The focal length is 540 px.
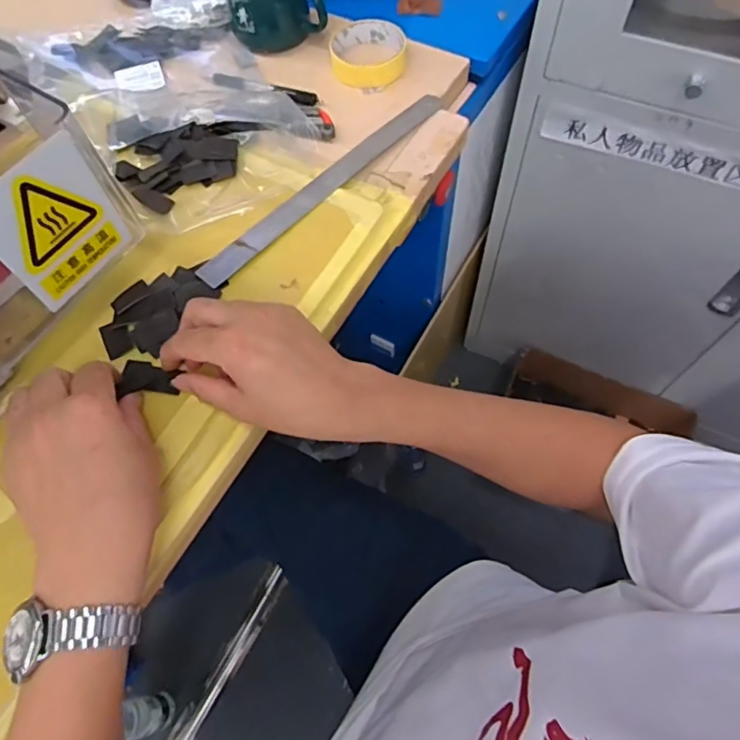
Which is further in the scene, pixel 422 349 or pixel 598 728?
pixel 422 349

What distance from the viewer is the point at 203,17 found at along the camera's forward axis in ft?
2.110

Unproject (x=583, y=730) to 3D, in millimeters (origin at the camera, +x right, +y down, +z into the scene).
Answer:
(100, 170, 254)

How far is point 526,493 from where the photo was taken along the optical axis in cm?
44.7

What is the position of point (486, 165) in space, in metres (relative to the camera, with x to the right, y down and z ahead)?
(0.177, -0.312, 0.824)

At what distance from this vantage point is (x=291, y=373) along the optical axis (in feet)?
1.201

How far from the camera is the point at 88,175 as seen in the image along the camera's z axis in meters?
0.354

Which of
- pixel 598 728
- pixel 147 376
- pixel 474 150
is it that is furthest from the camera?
pixel 474 150

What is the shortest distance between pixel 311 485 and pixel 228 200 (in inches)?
12.96

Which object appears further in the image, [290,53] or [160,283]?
[290,53]

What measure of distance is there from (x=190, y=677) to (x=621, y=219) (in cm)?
113.5

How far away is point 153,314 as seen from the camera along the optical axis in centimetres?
45.7

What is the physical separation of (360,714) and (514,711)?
0.231m

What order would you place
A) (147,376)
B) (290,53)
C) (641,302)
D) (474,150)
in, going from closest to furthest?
1. (147,376)
2. (290,53)
3. (474,150)
4. (641,302)

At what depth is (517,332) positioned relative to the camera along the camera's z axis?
1.185 metres

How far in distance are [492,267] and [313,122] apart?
1.877 ft

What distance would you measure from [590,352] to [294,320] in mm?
902

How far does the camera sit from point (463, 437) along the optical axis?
1.313 feet

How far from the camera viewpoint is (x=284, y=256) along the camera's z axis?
482 mm

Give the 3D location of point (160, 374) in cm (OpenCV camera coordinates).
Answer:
(-16.8, 0.4, 43.4)

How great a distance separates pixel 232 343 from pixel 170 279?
0.156 m

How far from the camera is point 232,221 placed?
498 mm
